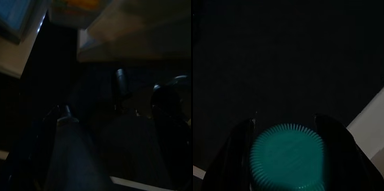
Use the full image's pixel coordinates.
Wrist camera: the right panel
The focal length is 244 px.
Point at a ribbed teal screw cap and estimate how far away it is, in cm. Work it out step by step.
Position in the image: (287, 165)
Opposite edges: (251, 171), (327, 171)
Size in the image = 327 - 251 = 76 px
True size ≈ 2.5 cm
Depth = focal length × true size / size in the image = 244 × 2.5 / 76 = 8.0 cm
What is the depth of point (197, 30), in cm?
52.9
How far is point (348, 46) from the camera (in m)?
0.566
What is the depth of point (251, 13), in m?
0.532
